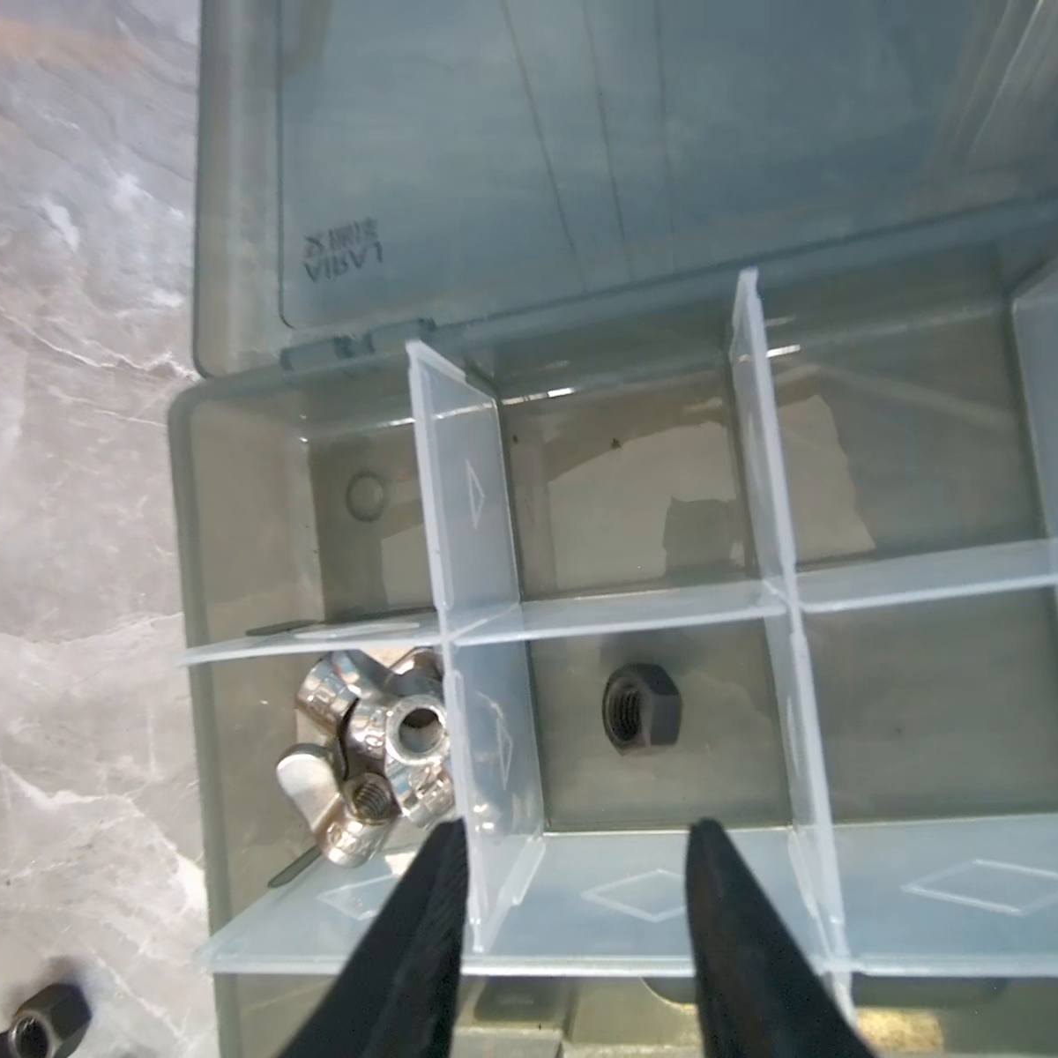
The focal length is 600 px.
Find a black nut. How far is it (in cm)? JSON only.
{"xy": [643, 711], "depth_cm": 16.7}
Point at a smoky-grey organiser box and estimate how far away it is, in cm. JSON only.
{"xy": [189, 512], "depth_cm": 15.5}
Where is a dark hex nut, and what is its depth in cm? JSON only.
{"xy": [40, 1025], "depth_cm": 20.8}
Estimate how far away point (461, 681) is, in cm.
13.1
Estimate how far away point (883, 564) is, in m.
0.161
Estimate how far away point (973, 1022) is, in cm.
15.6
